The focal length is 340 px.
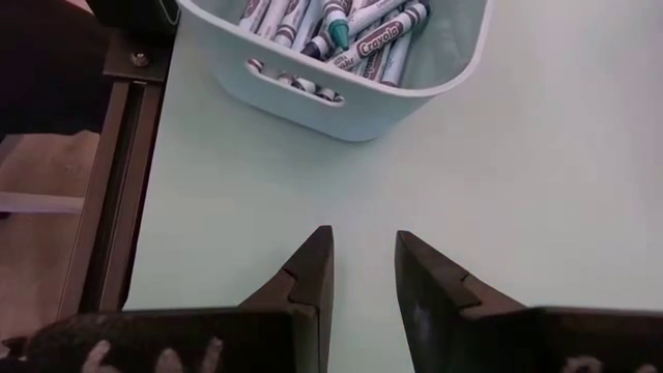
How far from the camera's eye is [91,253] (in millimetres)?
120

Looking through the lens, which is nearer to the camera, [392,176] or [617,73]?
[392,176]

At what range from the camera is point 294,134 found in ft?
0.487

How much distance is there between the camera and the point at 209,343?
0.037 metres

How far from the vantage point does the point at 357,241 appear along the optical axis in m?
0.139

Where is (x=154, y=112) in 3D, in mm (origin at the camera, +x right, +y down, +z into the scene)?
(-75, -32, 141)

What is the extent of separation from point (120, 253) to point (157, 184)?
0.094 ft

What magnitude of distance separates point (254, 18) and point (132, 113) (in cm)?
6.7

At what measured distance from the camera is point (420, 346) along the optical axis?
3.21 inches

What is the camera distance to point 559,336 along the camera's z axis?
0.126 ft

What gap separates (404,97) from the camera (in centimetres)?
9.8

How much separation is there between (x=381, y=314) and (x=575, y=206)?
112 mm

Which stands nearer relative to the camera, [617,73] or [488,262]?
[488,262]

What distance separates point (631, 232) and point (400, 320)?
0.128 m

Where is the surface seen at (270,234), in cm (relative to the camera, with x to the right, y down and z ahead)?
(-2.5, 1.8, 13.4)

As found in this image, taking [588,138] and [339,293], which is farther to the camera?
[588,138]

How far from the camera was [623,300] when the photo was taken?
15.2cm

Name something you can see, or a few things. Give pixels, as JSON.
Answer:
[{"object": "pale clear tray", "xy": [342, 109]}]
